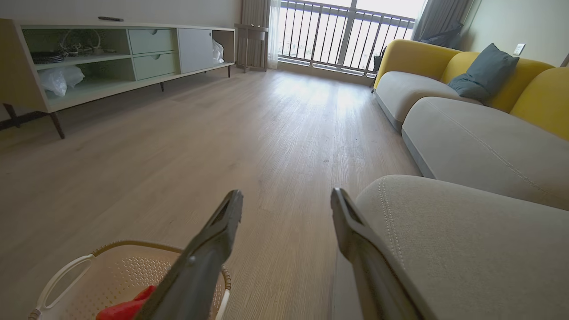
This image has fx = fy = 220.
From the camera's viewpoint, the closer of pixel x=372, y=69 and pixel x=446, y=68 is pixel x=446, y=68.
The camera's distance to pixel x=314, y=115 comes out to six feet.
In this image, the depth of pixel x=326, y=102 is roughly seven feet.
